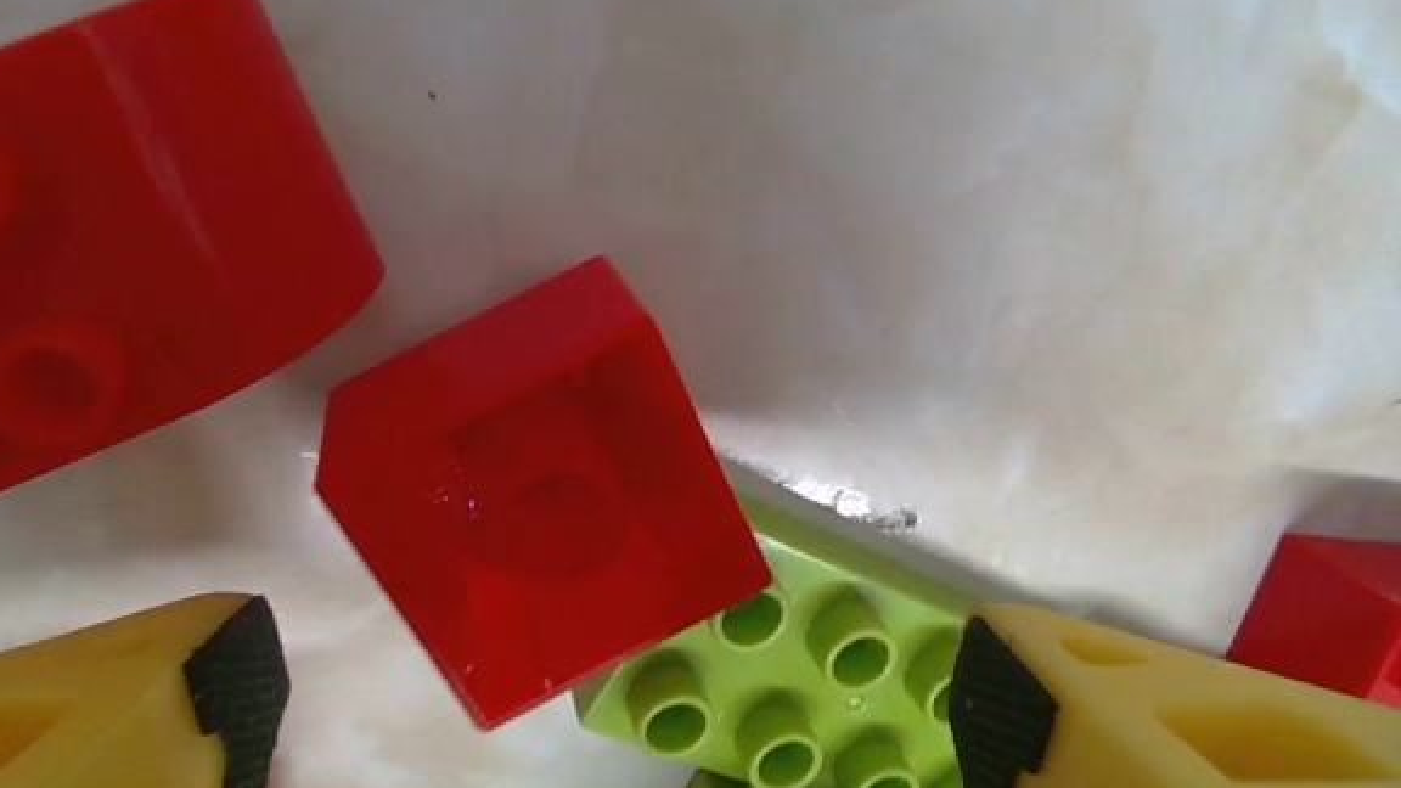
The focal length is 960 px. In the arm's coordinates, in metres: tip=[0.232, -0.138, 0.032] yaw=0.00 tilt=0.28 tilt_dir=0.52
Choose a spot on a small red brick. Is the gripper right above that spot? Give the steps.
Small red brick: at (526, 485)
Spot straight below the gripper: (614, 646)
Error right in the picture ≈ -0.008 m
Error up in the picture ≈ 0.019 m
Picture right, in the arm's axes = (cos(yaw), sin(yaw)) = (cos(0.00), sin(0.00)) = (1.000, 0.000)
Picture up, in the arm's axes = (-sin(yaw), cos(yaw)) = (0.000, 1.000)
Move = error right × picture right + error up × picture up = -0.008 × (1.000, 0.000) + 0.019 × (0.000, 1.000) = (-0.008, 0.019) m
Target = tip + move = (0.232, -0.138) + (-0.008, 0.019) = (0.224, -0.119) m
Length of the move = √((-0.008)² + 0.019²) = 0.021 m
Lined up (within 0.02 m)? 0.021 ≥ 0.02, so no
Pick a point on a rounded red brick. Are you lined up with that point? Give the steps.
Rounded red brick: at (64, 251)
Spot straight below the gripper: (614, 646)
Error right in the picture ≈ -0.043 m
Error up in the picture ≈ 0.043 m
Picture right, in the arm's axes = (cos(yaw), sin(yaw)) = (cos(0.00), sin(0.00)) = (1.000, 0.000)
Picture up, in the arm's axes = (-sin(yaw), cos(yaw)) = (0.000, 1.000)
Move = error right × picture right + error up × picture up = -0.043 × (1.000, 0.000) + 0.043 × (0.000, 1.000) = (-0.043, 0.043) m
Target = tip + move = (0.232, -0.138) + (-0.043, 0.043) = (0.189, -0.095) m
Length of the move = √((-0.043)² + 0.043²) = 0.061 m
Lined up (within 0.02 m)? 0.061 ≥ 0.02, so no
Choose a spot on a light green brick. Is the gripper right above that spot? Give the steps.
Light green brick: at (818, 677)
Spot straight below the gripper: (614, 646)
Error right in the picture ≈ 0.028 m
Error up in the picture ≈ -0.018 m
Picture right, in the arm's axes = (cos(yaw), sin(yaw)) = (cos(0.00), sin(0.00)) = (1.000, 0.000)
Picture up, in the arm's axes = (-sin(yaw), cos(yaw)) = (0.000, 1.000)
Move = error right × picture right + error up × picture up = 0.028 × (1.000, 0.000) + (-0.018) × (0.000, 1.000) = (0.028, -0.018) m
Target = tip + move = (0.232, -0.138) + (0.028, -0.018) = (0.260, -0.156) m
Length of the move = √(0.028² + (-0.018)²) = 0.033 m
Lined up (within 0.02 m)? 0.033 ≥ 0.02, so no
